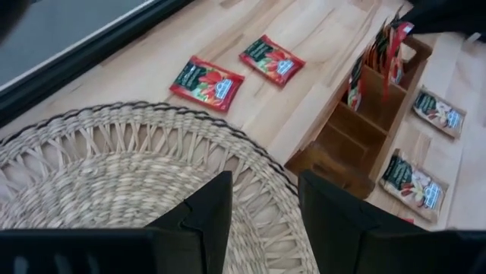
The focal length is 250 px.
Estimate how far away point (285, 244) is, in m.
0.237
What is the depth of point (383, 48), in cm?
30.8
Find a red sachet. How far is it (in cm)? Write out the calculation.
Location: (206, 84)
Opposite edges: (180, 73), (234, 95)
Span in the image = sqrt((234 - 180)^2 + (95 - 73)^2) = 58 px
True span: about 7.4 cm
Distance from the camera = focal length * true span / span in the image = 250 * 7.4 / 58 = 31.9 cm
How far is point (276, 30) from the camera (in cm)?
38.1
